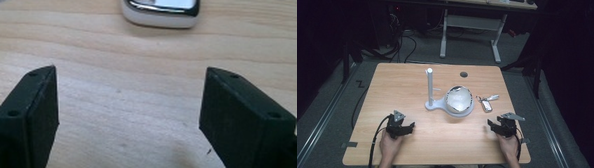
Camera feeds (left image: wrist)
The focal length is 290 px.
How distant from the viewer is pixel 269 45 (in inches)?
6.23

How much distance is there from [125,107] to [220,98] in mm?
55

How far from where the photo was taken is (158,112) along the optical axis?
5.26 inches

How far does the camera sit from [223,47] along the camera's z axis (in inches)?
6.12

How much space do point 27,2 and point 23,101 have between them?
4.52 inches

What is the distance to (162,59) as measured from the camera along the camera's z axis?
149 millimetres

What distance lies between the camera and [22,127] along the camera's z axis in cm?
6.4

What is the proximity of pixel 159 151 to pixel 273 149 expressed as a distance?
0.189 feet

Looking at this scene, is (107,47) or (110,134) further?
(107,47)

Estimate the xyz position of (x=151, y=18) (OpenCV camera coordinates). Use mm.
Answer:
(1, -34, 149)

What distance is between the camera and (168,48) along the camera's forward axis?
0.153 metres

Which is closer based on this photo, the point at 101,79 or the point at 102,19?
the point at 101,79

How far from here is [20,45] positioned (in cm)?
14.7

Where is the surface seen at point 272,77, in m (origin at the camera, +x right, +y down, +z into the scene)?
(0.059, -0.003, 0.148)

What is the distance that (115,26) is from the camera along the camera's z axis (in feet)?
0.518

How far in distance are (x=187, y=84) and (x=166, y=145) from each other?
0.107 ft

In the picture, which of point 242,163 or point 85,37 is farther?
point 85,37

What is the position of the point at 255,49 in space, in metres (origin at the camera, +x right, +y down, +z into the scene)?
(0.054, -0.018, 0.156)

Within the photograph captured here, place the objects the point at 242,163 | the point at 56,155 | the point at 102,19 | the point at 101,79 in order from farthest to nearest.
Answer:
1. the point at 102,19
2. the point at 101,79
3. the point at 56,155
4. the point at 242,163

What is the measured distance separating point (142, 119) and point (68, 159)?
37 mm

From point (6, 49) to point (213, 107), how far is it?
112 mm

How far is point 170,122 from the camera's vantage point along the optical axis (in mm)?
132

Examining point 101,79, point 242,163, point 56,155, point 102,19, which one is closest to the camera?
point 242,163
